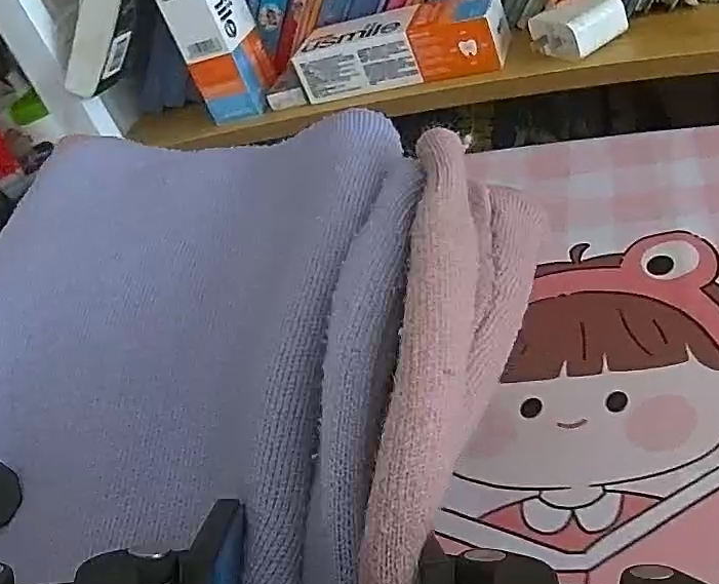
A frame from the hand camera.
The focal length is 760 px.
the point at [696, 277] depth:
342 mm
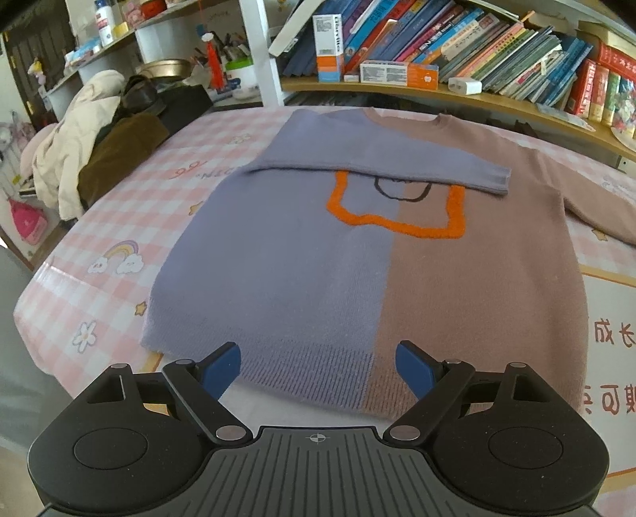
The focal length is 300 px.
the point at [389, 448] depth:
54 mm
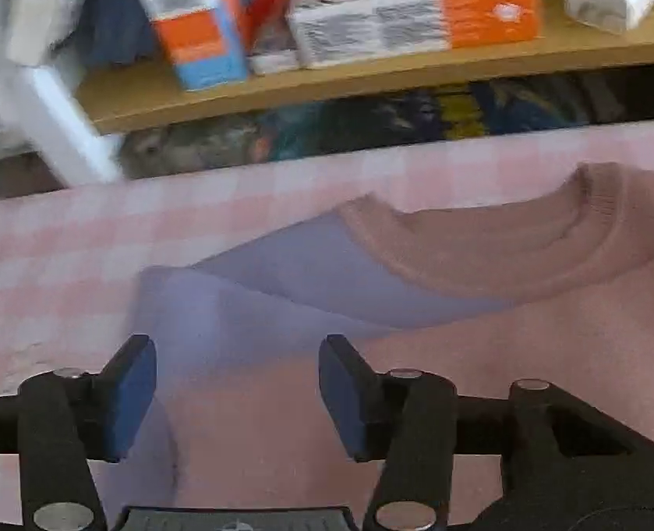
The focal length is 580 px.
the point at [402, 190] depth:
320 mm
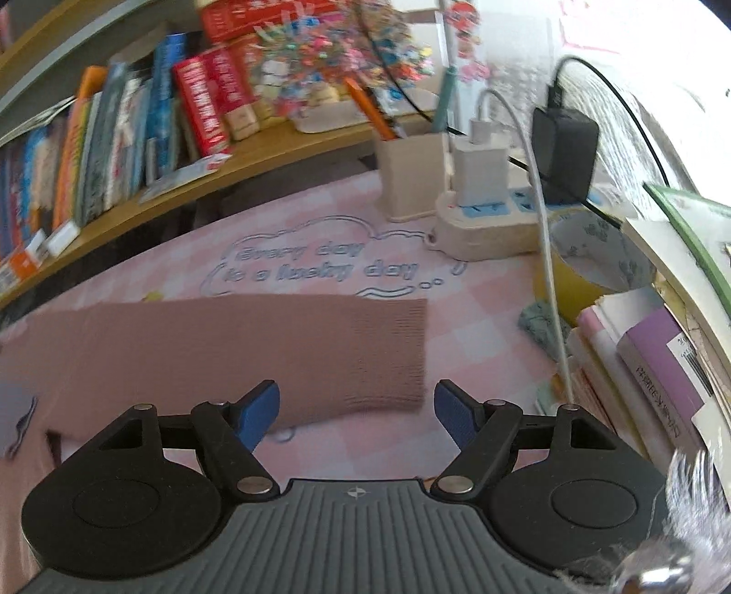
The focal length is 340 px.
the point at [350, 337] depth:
200 mm
